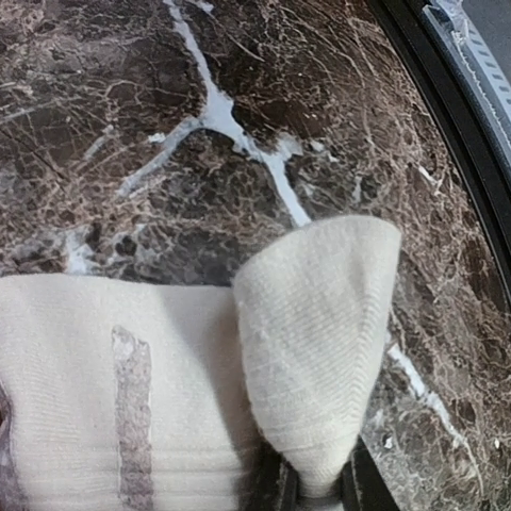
Q1. Estimate depth: the cream ribbed sock at (x=313, y=295). Use a full sentence.
A1. Seen from the camera, the cream ribbed sock at (x=313, y=295) lies at a depth of 72 mm.

Q2. Jaw opening for the cream ribbed sock at (x=313, y=295)? Use a full sentence.
A2. A gripper closing on the cream ribbed sock at (x=313, y=295) needs an opening of about 30 mm.

